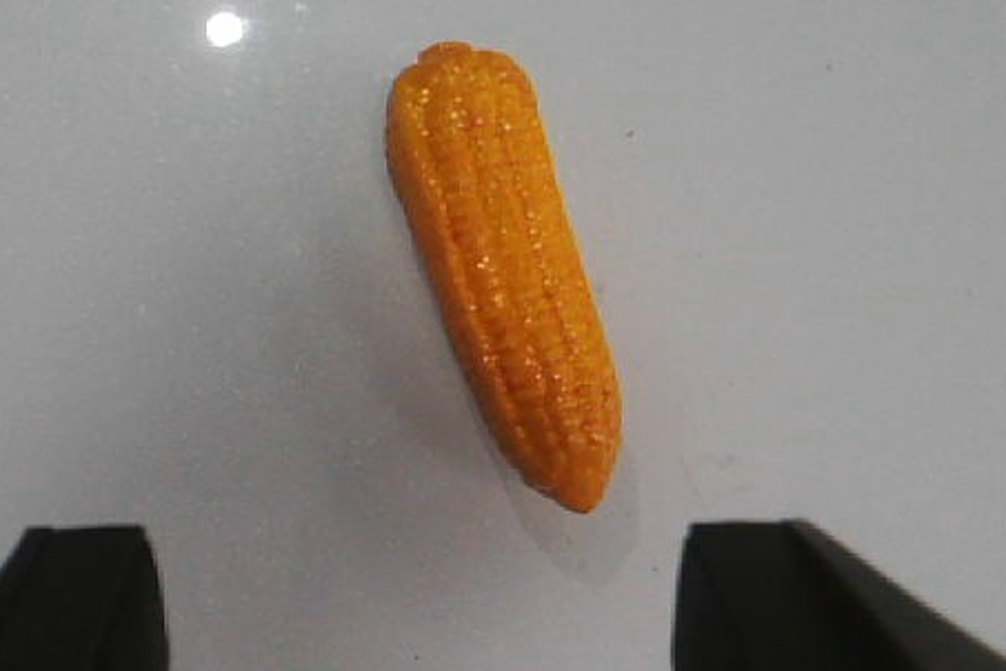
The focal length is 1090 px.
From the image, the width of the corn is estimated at 4.1 centimetres.
